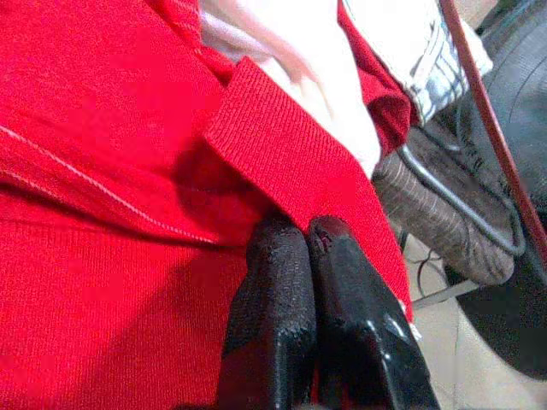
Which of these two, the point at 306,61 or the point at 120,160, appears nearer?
the point at 120,160

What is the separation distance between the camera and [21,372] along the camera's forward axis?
0.250 feet

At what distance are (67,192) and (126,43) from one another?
4.0cm

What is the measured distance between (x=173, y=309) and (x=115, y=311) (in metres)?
0.01

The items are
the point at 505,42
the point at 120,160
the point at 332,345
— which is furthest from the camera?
the point at 505,42

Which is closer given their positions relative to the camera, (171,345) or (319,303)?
(319,303)

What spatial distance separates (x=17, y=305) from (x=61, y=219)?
22 millimetres

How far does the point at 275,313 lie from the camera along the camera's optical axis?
0.06m

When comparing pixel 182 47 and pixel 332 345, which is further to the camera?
pixel 182 47

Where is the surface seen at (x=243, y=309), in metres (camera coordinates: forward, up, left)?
(0.065, -0.019, 0.006)

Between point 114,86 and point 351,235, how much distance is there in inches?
2.74

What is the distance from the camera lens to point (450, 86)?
0.828ft

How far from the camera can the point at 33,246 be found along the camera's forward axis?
0.277ft

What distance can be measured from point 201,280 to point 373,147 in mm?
91

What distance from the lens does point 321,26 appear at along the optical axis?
130 millimetres

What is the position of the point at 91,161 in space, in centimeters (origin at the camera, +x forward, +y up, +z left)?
(8.4, 1.1, 4.4)

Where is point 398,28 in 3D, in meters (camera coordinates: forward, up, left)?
(0.215, 0.112, -0.077)

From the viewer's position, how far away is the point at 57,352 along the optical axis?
8.1cm

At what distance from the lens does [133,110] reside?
0.289 feet

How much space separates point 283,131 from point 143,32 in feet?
0.14

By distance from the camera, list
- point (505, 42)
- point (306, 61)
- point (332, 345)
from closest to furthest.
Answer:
point (332, 345), point (306, 61), point (505, 42)

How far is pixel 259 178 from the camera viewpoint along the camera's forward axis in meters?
0.09

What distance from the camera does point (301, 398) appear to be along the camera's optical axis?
5.7cm
